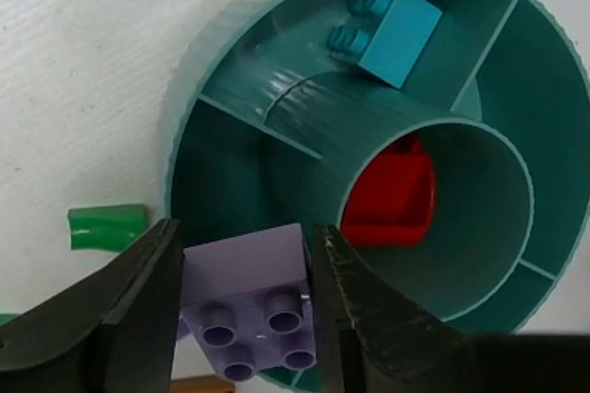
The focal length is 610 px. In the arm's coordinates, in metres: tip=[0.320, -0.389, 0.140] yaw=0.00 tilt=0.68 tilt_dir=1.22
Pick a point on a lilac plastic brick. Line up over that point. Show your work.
Lilac plastic brick: pixel (247, 281)
Going straight down, the gripper lands at: (247, 237)
Gap right in the image ≈ -0.002 m
Gap up in the image ≈ -0.007 m
Image right, in the arm's axes = (cos(yaw), sin(yaw)) = (cos(0.00), sin(0.00)) = (1.000, 0.000)
Image up, in the arm's axes = (-sin(yaw), cos(yaw)) = (0.000, 1.000)
Move = gap right × image right + gap up × image up = -0.002 × (1.000, 0.000) + (-0.007) × (0.000, 1.000) = (-0.002, -0.007) m
Goal = tip + move = (0.320, -0.389) + (-0.002, -0.007) = (0.318, -0.396) m
Distance to move = √((-0.002)² + (-0.007)²) = 0.007 m
Lined up already (within 0.02 m)? 0.007 < 0.02, so yes
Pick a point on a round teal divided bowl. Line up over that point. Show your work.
Round teal divided bowl: pixel (566, 127)
Going straight down, the gripper lands at: (247, 237)
Gap right in the image ≈ 0.127 m
Gap up in the image ≈ 0.014 m
Image right, in the arm's axes = (cos(yaw), sin(yaw)) = (cos(0.00), sin(0.00)) = (1.000, 0.000)
Image up, in the arm's axes = (-sin(yaw), cos(yaw)) = (0.000, 1.000)
Move = gap right × image right + gap up × image up = 0.127 × (1.000, 0.000) + 0.014 × (0.000, 1.000) = (0.127, 0.014) m
Goal = tip + move = (0.320, -0.389) + (0.127, 0.014) = (0.447, -0.375) m
Distance to move = √(0.127² + 0.014²) = 0.128 m
Lined up already (within 0.02 m)? 0.128 ≥ 0.02, so no
